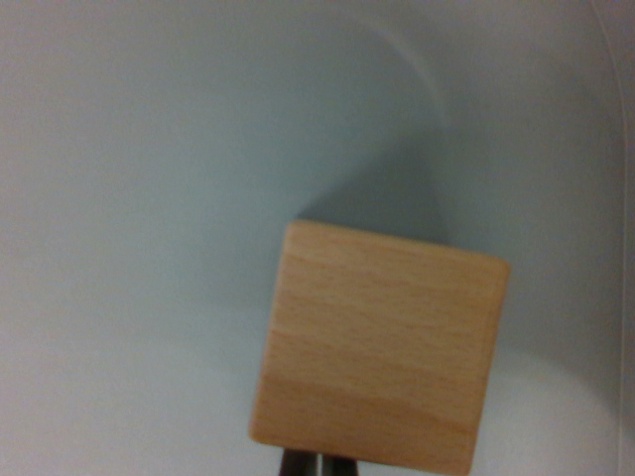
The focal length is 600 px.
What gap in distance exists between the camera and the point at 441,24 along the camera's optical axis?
149mm

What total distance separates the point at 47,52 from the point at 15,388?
84 mm

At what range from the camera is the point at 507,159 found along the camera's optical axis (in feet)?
0.499

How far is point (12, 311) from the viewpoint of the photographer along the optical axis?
0.154 m

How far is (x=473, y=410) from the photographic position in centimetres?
11.9

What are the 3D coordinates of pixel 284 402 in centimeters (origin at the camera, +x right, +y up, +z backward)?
(-0.7, -3.1, -11.9)

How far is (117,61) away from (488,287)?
10.2 cm

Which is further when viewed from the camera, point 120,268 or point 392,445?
point 120,268

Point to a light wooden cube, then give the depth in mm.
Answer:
[377, 342], 118 mm

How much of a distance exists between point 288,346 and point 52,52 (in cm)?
9.4

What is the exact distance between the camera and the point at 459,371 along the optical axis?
0.118 meters

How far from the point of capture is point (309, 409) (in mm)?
119

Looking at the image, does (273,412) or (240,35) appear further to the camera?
(240,35)

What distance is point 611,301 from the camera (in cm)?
15.6

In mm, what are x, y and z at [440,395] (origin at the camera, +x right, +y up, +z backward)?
(23, -29, -118)

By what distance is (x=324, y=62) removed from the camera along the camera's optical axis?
14.9 centimetres
